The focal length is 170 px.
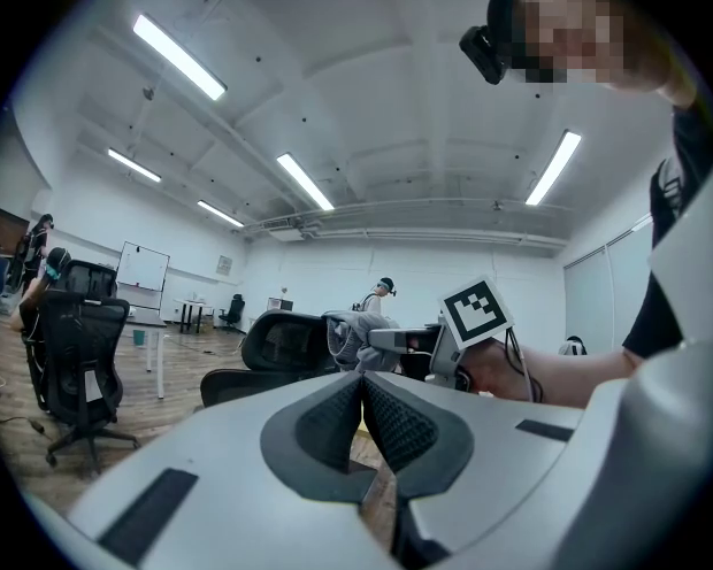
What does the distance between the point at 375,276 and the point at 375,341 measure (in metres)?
3.609

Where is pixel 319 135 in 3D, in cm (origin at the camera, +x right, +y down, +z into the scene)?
(-62.2, -248.2, 230.4)

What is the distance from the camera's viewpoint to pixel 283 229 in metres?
4.212

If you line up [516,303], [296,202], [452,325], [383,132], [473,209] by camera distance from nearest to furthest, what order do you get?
[452,325], [383,132], [516,303], [473,209], [296,202]

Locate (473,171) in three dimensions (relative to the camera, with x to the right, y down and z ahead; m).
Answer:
(2.193, -2.137, 2.552)

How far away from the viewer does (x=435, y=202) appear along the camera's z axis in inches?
131.45

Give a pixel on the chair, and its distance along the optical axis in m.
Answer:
[281, 339], 0.421 m

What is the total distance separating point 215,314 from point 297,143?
5.310 m

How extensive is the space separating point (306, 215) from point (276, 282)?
7.007 feet

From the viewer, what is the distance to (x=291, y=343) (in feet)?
1.416

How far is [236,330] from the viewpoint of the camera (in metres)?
5.089

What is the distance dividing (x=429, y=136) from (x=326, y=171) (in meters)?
2.025

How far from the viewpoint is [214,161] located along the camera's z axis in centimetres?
251.0

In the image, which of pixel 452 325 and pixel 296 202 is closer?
pixel 452 325

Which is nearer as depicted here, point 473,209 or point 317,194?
point 317,194

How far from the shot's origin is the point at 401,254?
375.6 centimetres

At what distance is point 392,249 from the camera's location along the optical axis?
3845 mm

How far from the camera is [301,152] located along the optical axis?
8.657ft
